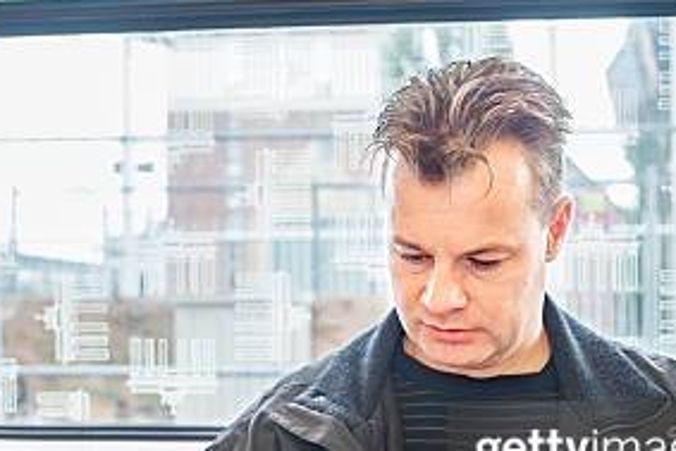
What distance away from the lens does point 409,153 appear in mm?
2079

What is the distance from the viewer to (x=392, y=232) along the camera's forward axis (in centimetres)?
206

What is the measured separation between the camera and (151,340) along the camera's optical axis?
244cm

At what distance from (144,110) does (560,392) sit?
93 centimetres

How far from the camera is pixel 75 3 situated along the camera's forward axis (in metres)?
2.48

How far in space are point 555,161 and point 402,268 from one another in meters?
0.29

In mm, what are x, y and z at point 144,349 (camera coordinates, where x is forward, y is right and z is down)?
(2442, -348, 223)

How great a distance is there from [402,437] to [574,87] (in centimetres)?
69

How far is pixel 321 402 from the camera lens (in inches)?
80.0

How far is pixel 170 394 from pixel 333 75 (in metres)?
0.63

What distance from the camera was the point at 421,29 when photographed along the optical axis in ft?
7.73

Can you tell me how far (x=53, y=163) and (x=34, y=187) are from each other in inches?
2.2

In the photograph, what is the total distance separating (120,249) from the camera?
8.06ft

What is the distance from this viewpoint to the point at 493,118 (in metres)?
2.07

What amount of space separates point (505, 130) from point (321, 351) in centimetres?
55

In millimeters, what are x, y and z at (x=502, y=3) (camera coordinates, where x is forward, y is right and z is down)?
(2337, 278, -373)

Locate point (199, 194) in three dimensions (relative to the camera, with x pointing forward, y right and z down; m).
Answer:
(2.43, -0.25, -0.05)

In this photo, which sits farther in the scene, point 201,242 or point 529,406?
point 201,242

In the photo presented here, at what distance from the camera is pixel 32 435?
247cm

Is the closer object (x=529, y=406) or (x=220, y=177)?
(x=529, y=406)
